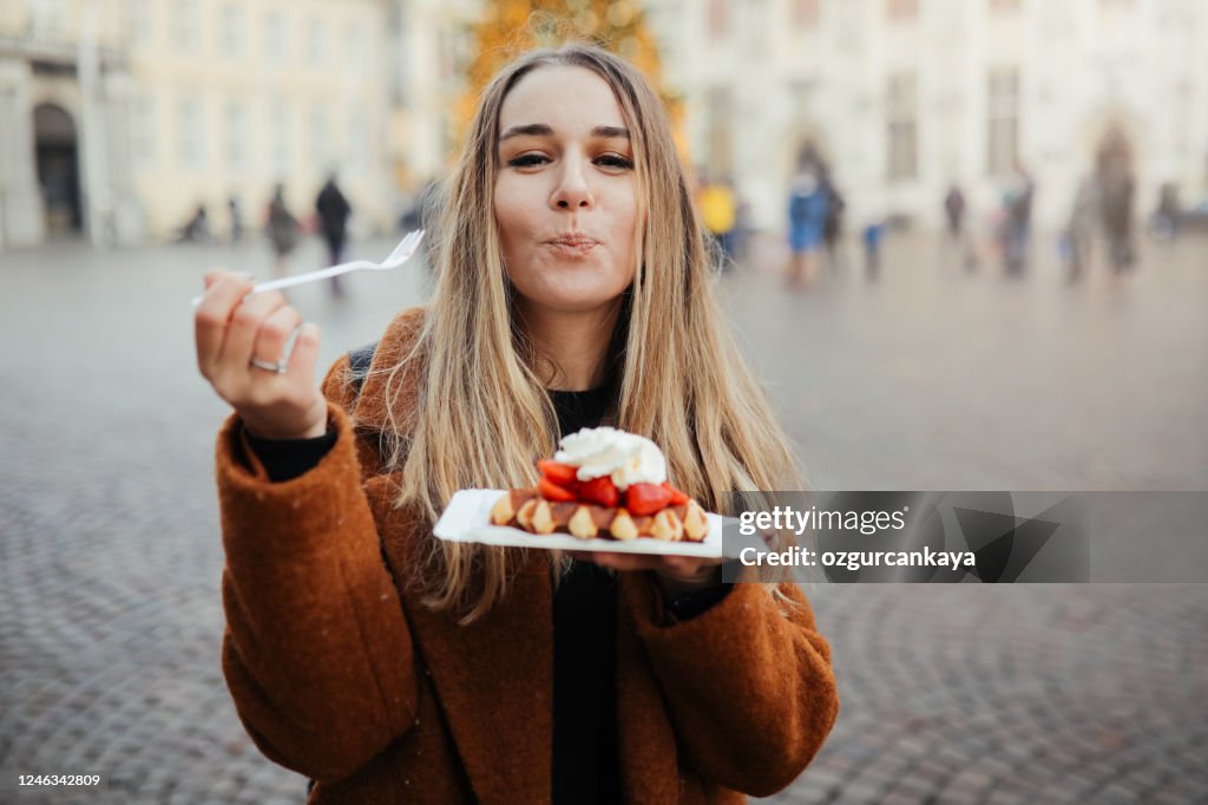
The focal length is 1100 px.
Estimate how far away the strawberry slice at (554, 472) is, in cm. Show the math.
Endpoints: (536, 467), (577, 481)
Physical size ≈ 5.4 cm
Apparent size = √((577 - 536)² + (481 - 467)²) = 43 px
Distance = focal length · physical size / apparent size = 1100 · 5.4 / 43 = 138.1 cm
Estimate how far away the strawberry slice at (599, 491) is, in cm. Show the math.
Endpoints: (578, 492), (620, 492)
Physical size ≈ 5.2 cm
Apparent size = 620 - 578 = 42 px
Distance = focal length · physical size / apparent size = 1100 · 5.2 / 42 = 136.2 cm
